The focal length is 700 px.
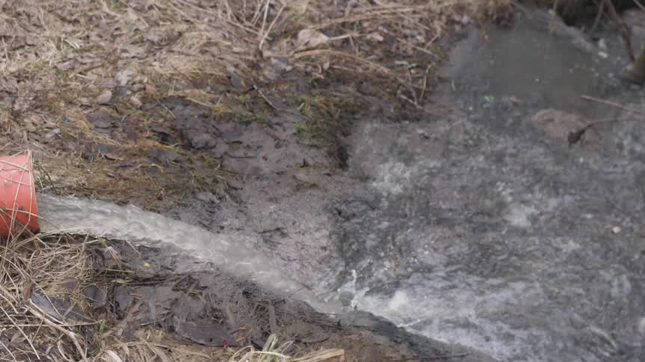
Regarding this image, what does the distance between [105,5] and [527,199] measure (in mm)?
3191

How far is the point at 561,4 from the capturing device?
21.3 feet

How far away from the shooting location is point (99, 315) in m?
3.19

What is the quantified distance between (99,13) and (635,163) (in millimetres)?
4022

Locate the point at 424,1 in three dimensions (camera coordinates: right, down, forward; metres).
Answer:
(0.87, -1.56, 6.09)

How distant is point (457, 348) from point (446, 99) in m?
2.31

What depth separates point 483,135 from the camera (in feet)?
17.2

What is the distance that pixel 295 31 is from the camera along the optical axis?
17.5 ft

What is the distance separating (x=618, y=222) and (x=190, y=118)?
9.58 feet

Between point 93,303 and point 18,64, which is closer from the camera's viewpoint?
point 93,303

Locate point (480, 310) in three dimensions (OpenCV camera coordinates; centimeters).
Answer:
(88, 72, 404)

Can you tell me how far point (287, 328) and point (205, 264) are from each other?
21.9 inches

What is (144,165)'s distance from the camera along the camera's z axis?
157 inches

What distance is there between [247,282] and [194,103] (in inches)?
54.6

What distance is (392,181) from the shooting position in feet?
15.4

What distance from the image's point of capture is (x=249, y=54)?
497 centimetres

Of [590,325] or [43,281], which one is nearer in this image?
[43,281]

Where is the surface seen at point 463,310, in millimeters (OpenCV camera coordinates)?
(781, 721, 4016)

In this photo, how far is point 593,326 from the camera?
4.14 m

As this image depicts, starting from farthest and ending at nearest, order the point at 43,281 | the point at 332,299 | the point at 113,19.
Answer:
the point at 113,19
the point at 332,299
the point at 43,281

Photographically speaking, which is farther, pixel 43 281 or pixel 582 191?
pixel 582 191

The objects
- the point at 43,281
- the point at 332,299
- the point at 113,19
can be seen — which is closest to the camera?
the point at 43,281

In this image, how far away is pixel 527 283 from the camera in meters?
4.27
